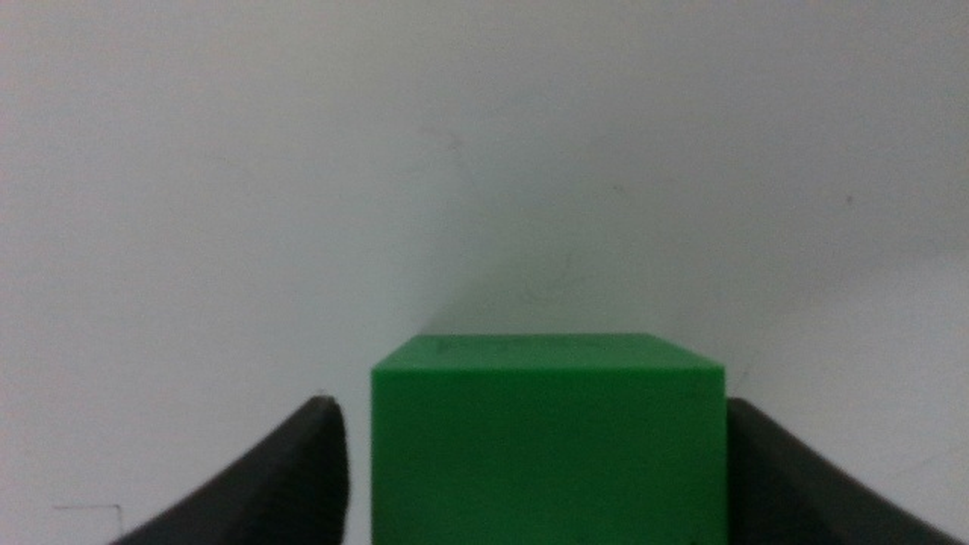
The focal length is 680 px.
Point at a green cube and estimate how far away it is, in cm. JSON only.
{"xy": [550, 433], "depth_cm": 9.0}
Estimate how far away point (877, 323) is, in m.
0.146
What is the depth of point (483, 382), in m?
0.090
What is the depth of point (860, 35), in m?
0.148
